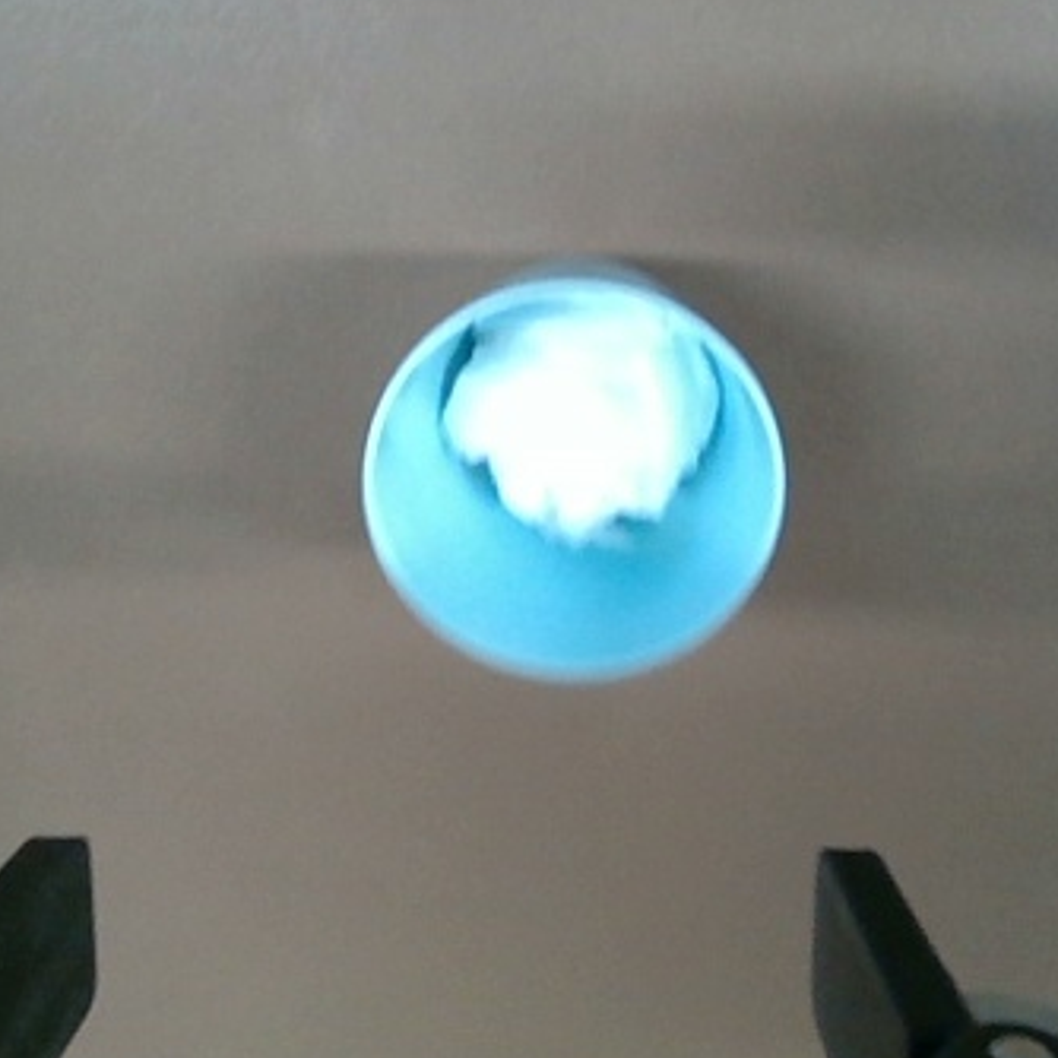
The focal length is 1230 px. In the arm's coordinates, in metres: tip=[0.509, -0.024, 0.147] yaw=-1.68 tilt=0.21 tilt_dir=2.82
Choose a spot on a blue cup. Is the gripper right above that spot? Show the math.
Blue cup: at (533, 603)
Spot straight below the gripper: (500, 631)
Offset right in the image ≈ 0.007 m
Offset up in the image ≈ 0.001 m
Image right, in the arm's axes = (cos(yaw), sin(yaw)) = (cos(-1.68), sin(-1.68)) = (-0.109, -0.994)
Image up, in the arm's axes = (-sin(yaw), cos(yaw)) = (0.994, -0.109)
Move = offset right × image right + offset up × image up = 0.007 × (-0.109, -0.994) + 0.001 × (0.994, -0.109) = (0.000, -0.007) m
New position = tip + move = (0.509, -0.024) + (0.000, -0.007) = (0.509, -0.031) m
Distance to move = √(0.000² + (-0.007)²) = 0.007 m
Lined up (within 0.02 m)? 0.007 < 0.02, so yes
